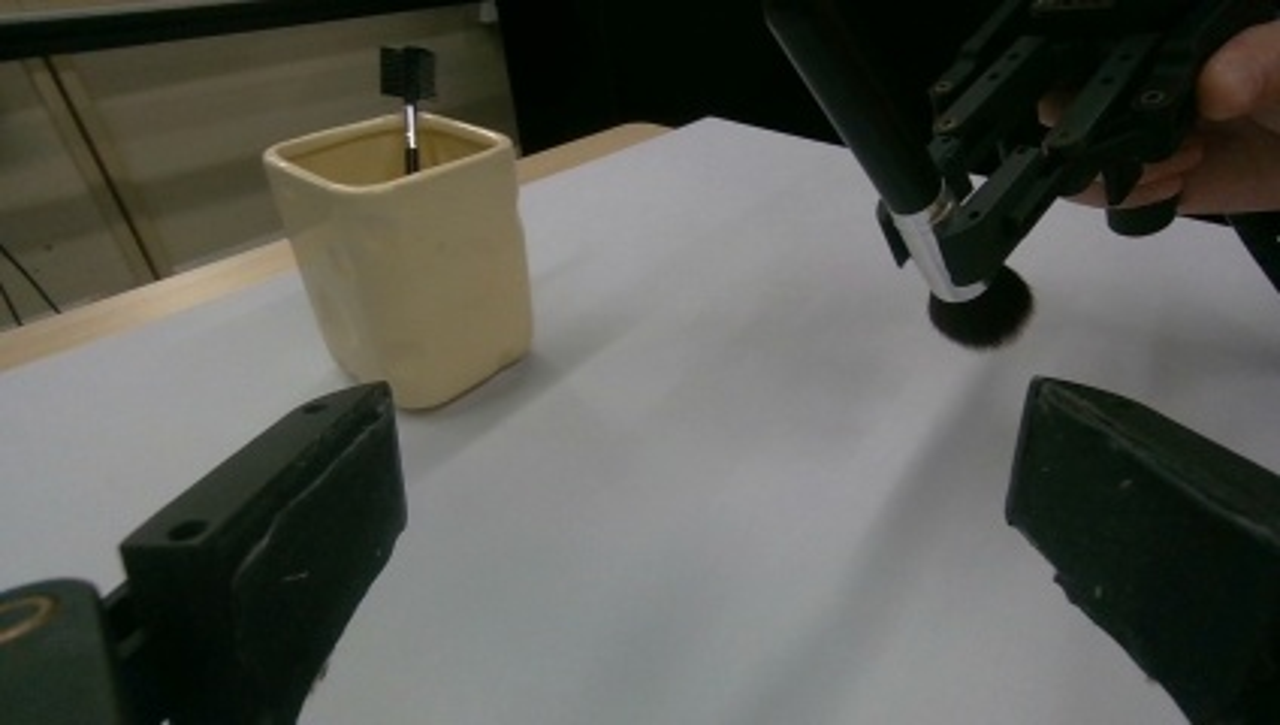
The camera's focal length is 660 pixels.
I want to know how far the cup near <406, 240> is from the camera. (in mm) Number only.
247
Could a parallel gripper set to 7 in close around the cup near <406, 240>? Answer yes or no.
Yes
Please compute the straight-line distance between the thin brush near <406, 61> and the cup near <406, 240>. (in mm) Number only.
106
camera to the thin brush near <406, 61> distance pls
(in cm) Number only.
29.8
